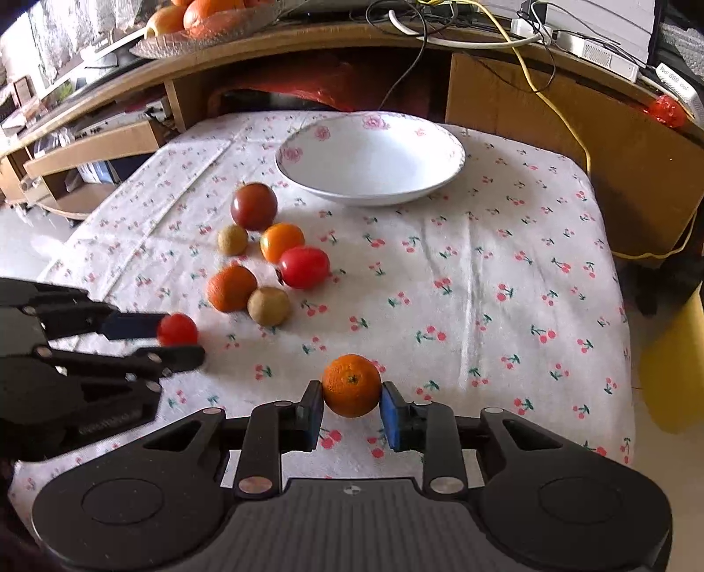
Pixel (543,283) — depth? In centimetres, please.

21.8 cm

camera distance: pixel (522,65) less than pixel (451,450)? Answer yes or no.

no

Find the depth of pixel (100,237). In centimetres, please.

28.1 cm

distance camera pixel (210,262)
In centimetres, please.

25.3 cm

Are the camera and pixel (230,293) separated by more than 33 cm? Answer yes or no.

no

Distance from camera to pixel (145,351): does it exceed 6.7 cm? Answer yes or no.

yes

